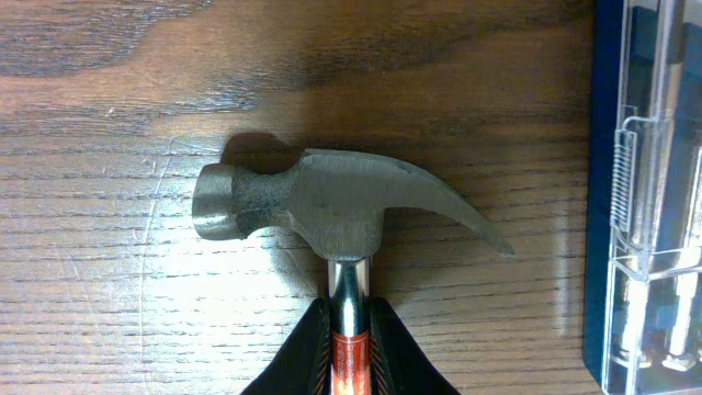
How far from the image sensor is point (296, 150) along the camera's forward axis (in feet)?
0.268

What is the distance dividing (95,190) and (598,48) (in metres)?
0.117

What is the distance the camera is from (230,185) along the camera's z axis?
73 mm

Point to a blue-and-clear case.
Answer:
[647,198]

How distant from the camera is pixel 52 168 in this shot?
0.084 m

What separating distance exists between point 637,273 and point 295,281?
0.081 m

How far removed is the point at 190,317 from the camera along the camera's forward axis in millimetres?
99

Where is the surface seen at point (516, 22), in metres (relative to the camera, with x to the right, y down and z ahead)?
(0.034, -0.035, 0.072)

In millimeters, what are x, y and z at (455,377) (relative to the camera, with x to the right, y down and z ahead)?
(32, 55, 106)

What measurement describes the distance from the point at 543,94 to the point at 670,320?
6.4cm

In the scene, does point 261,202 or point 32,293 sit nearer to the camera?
point 261,202

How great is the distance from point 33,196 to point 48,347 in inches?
1.91

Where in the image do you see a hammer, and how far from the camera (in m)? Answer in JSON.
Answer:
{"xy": [319, 203], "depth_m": 0.073}

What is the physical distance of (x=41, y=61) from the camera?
0.247ft

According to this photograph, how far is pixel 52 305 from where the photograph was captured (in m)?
0.098

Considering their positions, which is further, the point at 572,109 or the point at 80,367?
the point at 80,367

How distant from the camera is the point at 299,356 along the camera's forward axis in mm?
65

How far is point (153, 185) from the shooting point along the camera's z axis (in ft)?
0.280

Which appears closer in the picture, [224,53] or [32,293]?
[224,53]
